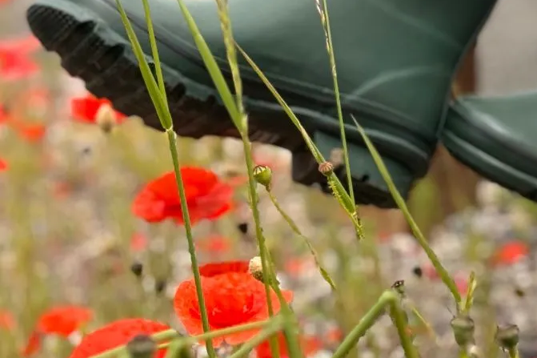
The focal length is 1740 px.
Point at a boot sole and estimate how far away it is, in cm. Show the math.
Position in the image: (203, 101)
Edges: (27, 18), (407, 187)
Size in pixels = √((407 - 27)² + (187 - 18)²) = 416 px
Real size ≈ 26.5 cm
Distance from the camera = focal length · real size / size in pixels = 1740 · 26.5 / 416 = 110.8 cm
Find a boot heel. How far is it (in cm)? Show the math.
Position in the image: (358, 167)
Edges: (293, 154), (410, 186)
Size in pixels = √((410 - 293)² + (186 - 154)²) = 121 px
Real size ≈ 7.9 cm
Distance from the camera = focal length · real size / size in pixels = 1740 · 7.9 / 121 = 113.6 cm
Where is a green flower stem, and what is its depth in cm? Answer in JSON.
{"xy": [250, 164], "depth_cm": 79.2}
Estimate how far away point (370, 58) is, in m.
1.18
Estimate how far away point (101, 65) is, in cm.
109.1
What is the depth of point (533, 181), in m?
1.18
